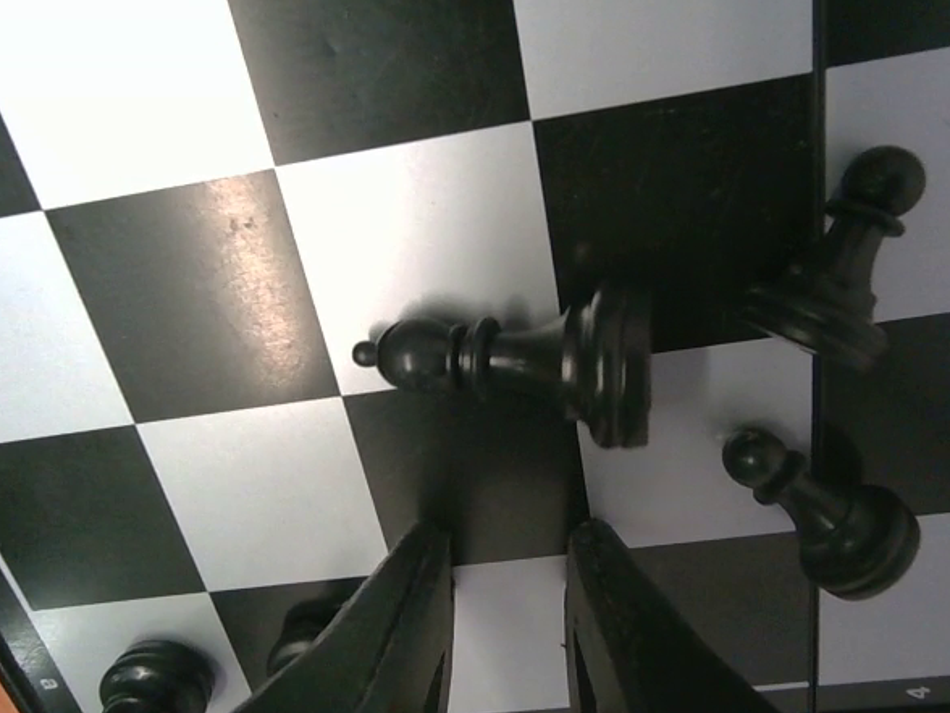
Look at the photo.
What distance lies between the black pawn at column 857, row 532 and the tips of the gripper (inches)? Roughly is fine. The black pawn at column 857, row 532 is 2 inches away.
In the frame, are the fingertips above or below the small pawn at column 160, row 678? In the frame, the fingertips are above the small pawn at column 160, row 678.
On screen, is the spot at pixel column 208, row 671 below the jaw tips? Yes.
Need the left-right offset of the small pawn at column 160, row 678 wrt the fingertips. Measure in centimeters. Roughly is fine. 6 centimeters left to line up with the small pawn at column 160, row 678.
